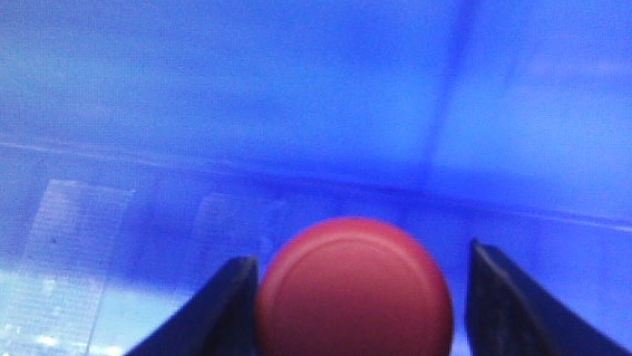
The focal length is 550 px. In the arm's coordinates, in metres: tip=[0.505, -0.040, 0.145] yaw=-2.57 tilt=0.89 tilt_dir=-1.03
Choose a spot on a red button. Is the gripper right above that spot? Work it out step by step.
Red button: at (353, 316)
Going straight down, the gripper lands at: (366, 293)
Gap right in the picture ≈ -0.003 m
Gap up in the picture ≈ -0.008 m
Picture right, in the arm's axes = (cos(yaw), sin(yaw)) = (cos(-2.57), sin(-2.57)) = (-0.841, -0.541)
Picture up, in the arm's axes = (-sin(yaw), cos(yaw)) = (0.541, -0.841)
Move = gap right · picture right + gap up · picture up = -0.003 · (-0.841, -0.541) + (-0.008) · (0.541, -0.841) = (-0.002, 0.008) m
Goal = tip + move = (0.505, -0.040) + (-0.002, 0.008) = (0.503, -0.032) m
Length of the move = √((-0.002)² + 0.008²) = 0.008 m
Lined up (within 0.02 m)? 0.008 < 0.02, so yes
